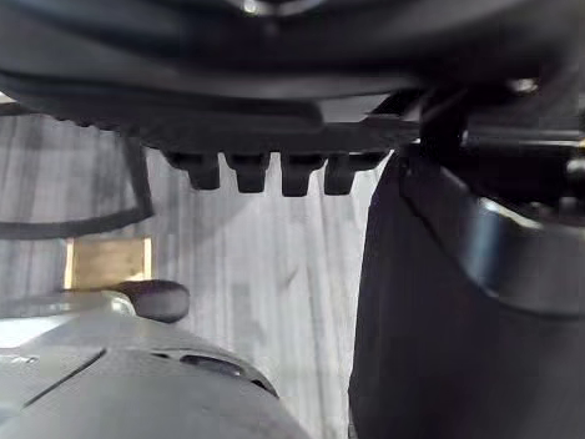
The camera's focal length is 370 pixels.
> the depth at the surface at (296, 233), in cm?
68.4 cm
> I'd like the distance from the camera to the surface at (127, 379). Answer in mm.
94 mm
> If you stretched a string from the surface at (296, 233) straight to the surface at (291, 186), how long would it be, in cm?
55.9 cm
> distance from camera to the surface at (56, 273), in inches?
22.1 in
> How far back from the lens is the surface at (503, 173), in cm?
5.3 cm
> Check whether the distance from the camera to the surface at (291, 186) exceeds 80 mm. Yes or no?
Yes
